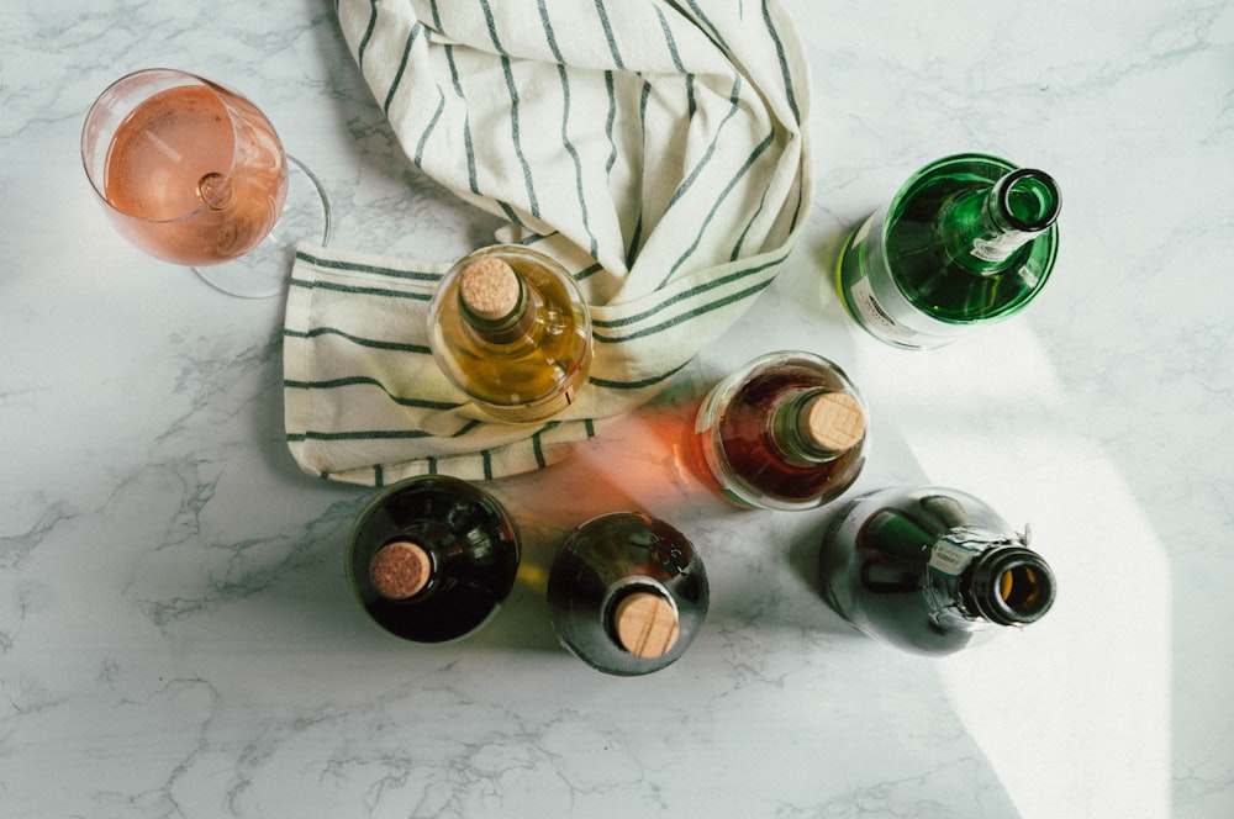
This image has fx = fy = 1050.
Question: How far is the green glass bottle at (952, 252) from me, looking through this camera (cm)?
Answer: 45.2 cm

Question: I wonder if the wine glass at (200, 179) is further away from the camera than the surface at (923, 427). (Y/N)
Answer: N

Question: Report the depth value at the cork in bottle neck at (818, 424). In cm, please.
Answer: 38.1 cm

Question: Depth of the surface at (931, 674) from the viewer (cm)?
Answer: 53.2 cm

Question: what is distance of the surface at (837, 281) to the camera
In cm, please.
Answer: 53.5 cm

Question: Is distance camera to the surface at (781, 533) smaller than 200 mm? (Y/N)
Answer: N

